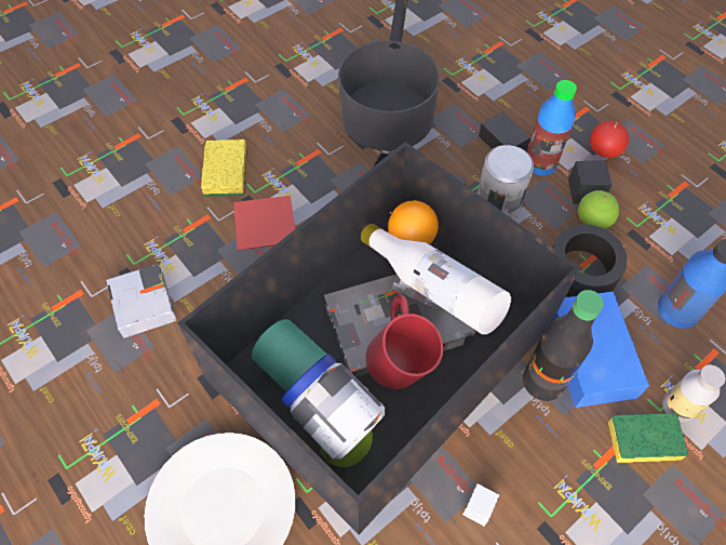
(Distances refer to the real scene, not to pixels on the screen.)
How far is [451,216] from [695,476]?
0.478 meters

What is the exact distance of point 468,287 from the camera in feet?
2.740

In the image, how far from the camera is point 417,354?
94.8cm

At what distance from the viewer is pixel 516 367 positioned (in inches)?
38.39

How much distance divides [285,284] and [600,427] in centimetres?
47.3

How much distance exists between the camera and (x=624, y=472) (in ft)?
2.944

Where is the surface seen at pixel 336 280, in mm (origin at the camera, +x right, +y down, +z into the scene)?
(-40, 12, 1046)

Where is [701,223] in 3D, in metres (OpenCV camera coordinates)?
(0.553, -0.080, 1.106)

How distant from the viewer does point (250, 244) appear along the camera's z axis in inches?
42.53

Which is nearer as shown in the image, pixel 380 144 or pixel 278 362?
pixel 278 362

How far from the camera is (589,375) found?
0.917m

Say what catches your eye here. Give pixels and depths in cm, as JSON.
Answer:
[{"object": "can", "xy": [506, 178], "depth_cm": 101.3}, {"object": "sponge", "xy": [224, 168], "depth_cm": 113.2}, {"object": "bottle", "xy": [442, 279], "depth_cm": 85.5}]

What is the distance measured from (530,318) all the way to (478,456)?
0.698ft

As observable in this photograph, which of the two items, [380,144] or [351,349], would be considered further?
[380,144]

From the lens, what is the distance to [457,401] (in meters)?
0.788

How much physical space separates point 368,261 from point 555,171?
1.206ft

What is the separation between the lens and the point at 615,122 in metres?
1.144
